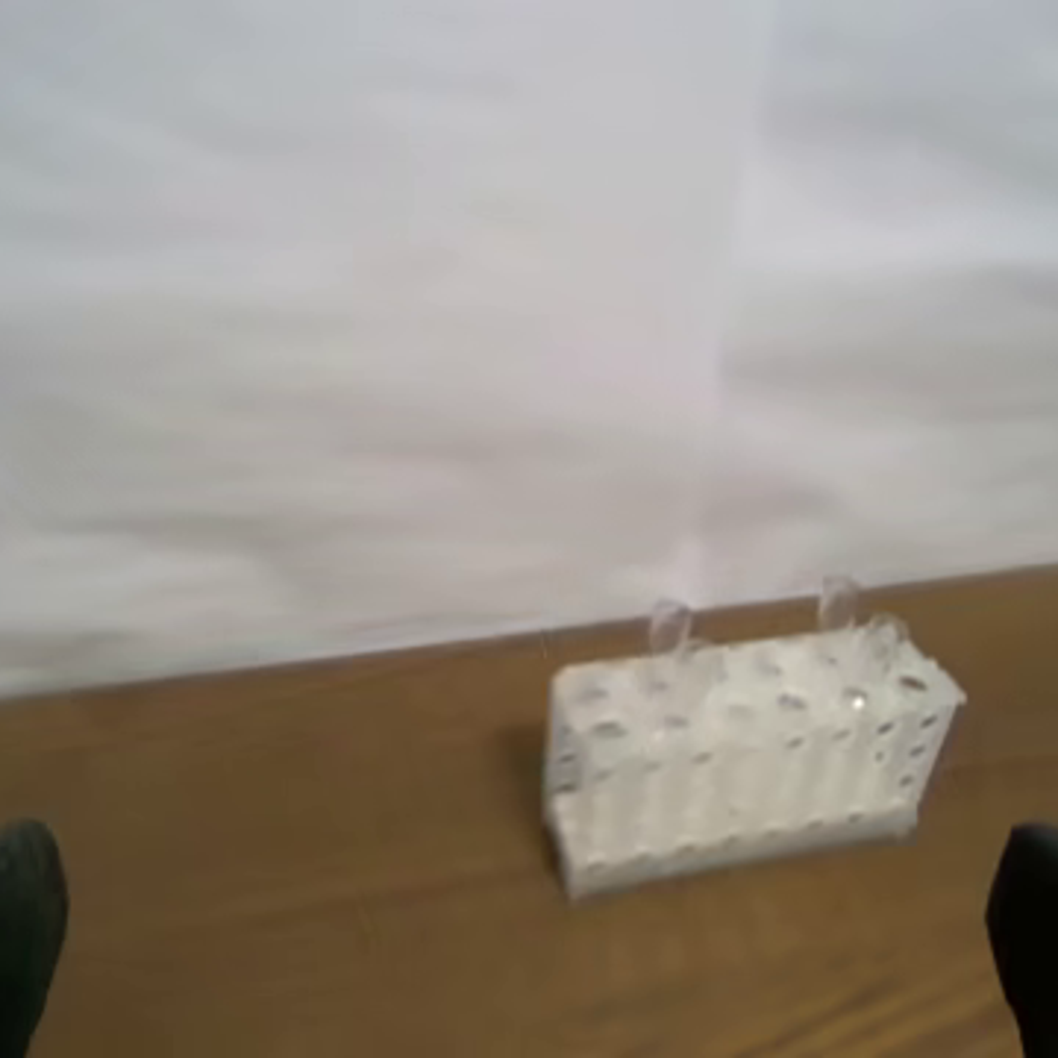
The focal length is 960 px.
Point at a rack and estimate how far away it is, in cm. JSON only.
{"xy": [745, 771], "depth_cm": 43.0}
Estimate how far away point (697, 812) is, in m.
0.44
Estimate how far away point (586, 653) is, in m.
0.59
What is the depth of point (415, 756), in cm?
51.3
